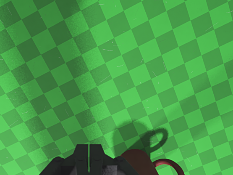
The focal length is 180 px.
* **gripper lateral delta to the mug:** Right by 9.8 centimetres.
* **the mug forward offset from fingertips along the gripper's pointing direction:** 10.6 centimetres.
